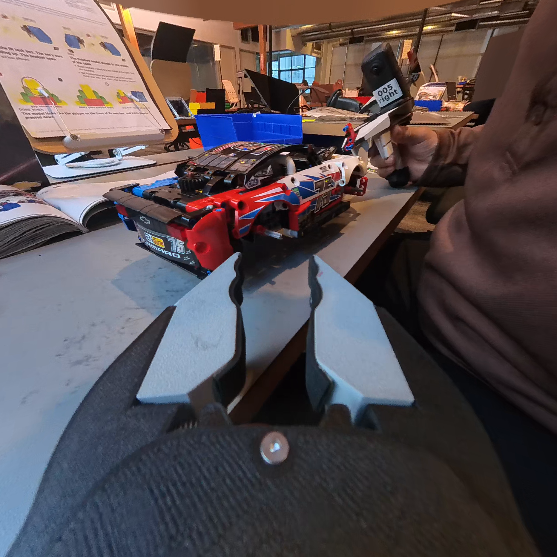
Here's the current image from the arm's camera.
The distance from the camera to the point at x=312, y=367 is 3in.
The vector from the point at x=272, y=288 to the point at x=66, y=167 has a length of 27in.
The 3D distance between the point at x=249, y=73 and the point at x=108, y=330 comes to 47in.
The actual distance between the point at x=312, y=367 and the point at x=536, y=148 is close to 10in.
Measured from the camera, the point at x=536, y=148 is 7in away.
